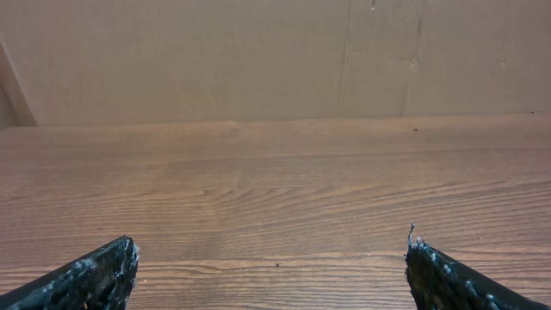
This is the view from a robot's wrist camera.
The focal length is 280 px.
> Quick one: the spot at pixel (111,71) nearer the lens than the spot at pixel (368,244)? Return a boolean.
False
> Quick one: the spot at pixel (433,208) nearer the lens than the spot at pixel (357,54)? Return a boolean.
True
> Quick one: the spot at pixel (263,73) nearer the lens than the spot at pixel (337,286)? Return a boolean.
False
> how far between the spot at pixel (111,71) and the spot at pixel (337,286)
Give it in inches.
22.6
> What is the distance between the camera and the spot at pixel (402,62) in inches?
22.7
> How far does the spot at pixel (433,208) sit from the spot at pixel (402,62) in inches?
13.5
